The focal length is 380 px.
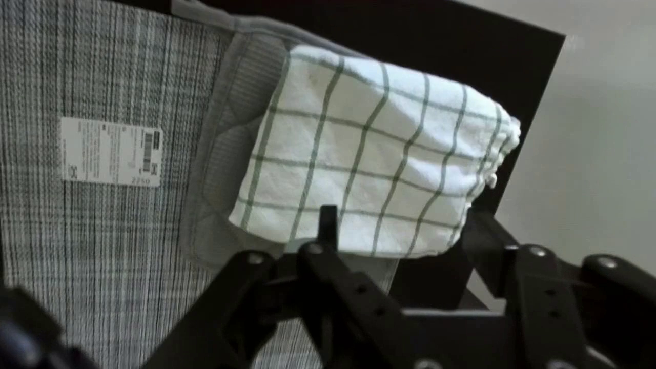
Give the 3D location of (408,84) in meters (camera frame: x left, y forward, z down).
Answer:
(-0.057, 0.278, -0.075)

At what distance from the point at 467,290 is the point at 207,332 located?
43.3 cm

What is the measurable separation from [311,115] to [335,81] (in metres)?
0.03

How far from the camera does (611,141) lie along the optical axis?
0.53 metres

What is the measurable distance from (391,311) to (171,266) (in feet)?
0.87

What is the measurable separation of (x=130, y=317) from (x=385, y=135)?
0.26 m

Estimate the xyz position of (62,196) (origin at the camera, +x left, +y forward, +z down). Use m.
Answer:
(0.187, 0.263, 0.007)

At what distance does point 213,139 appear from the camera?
0.914 feet

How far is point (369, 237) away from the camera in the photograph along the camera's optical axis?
31.9 cm

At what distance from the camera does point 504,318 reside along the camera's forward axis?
95 millimetres

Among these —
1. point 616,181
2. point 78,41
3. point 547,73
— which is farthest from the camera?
point 616,181

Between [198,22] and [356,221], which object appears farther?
[356,221]

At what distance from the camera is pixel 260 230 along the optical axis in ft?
0.94

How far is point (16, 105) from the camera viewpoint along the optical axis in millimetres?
235

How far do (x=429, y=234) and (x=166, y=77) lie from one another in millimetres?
248

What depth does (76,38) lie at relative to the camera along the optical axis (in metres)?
0.23

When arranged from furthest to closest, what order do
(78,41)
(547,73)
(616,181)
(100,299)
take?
(616,181), (547,73), (100,299), (78,41)

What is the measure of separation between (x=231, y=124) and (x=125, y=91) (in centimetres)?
7.1

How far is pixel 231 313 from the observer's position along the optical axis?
91 mm

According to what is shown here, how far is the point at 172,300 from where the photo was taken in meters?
0.32

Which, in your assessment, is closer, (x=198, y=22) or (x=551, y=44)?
(x=198, y=22)

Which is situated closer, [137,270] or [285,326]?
[137,270]

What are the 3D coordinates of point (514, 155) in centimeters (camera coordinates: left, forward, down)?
(-18.6, 38.1, -3.1)
